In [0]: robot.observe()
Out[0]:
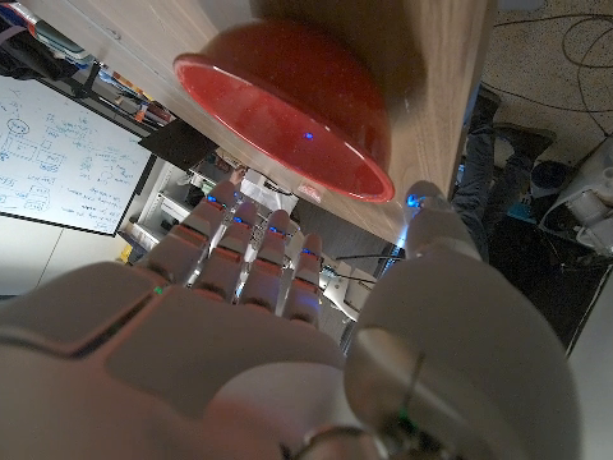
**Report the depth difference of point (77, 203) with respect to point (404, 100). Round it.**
1.8 meters

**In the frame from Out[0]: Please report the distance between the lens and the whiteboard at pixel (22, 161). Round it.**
1.7 meters

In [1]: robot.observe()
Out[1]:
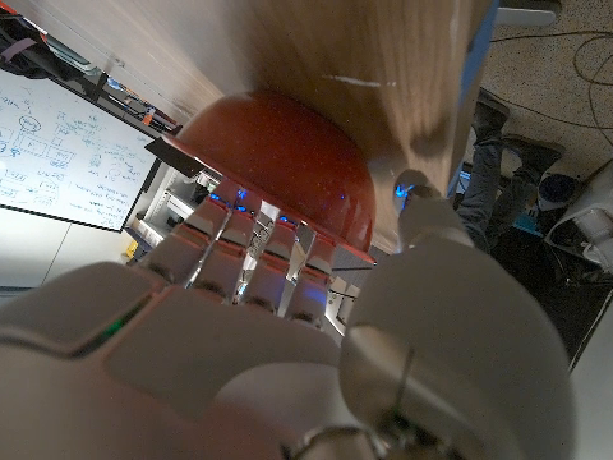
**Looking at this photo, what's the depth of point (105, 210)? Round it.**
2.2 meters

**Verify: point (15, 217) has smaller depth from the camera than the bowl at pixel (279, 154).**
No

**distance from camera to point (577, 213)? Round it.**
1.3 meters

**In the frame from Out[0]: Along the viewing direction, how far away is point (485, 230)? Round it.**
1.5 meters

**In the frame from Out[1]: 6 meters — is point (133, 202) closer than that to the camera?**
Yes

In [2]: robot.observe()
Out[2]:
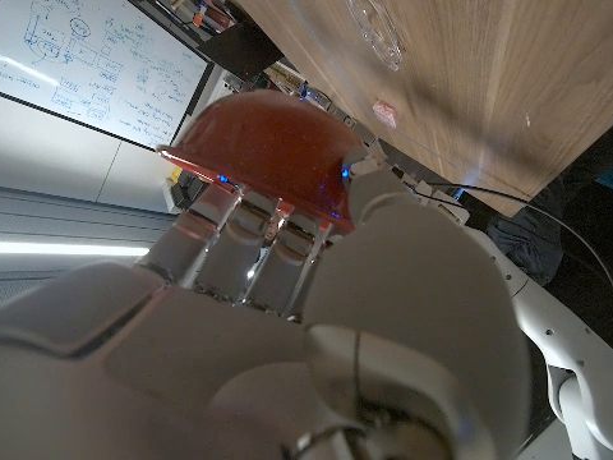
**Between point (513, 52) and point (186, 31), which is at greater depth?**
Point (186, 31)

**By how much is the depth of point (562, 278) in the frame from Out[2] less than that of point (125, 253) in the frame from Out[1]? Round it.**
0.9 meters

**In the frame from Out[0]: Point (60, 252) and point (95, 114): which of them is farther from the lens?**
Point (60, 252)

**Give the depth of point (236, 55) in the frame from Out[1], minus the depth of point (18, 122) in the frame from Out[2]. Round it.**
-1.7 meters

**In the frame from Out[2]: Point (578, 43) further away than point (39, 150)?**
No

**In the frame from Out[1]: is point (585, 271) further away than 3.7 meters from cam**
No

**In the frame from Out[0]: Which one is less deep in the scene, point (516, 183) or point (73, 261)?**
Point (516, 183)

